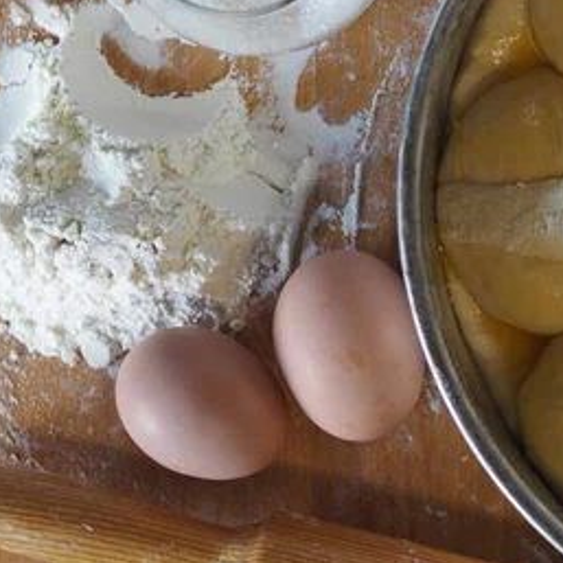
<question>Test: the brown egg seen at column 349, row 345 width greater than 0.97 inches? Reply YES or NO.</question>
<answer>YES</answer>
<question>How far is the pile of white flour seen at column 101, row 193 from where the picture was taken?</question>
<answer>The depth is 24.0 inches.</answer>
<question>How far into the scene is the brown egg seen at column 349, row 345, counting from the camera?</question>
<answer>Roughly 22.7 inches from the viewpoint.</answer>
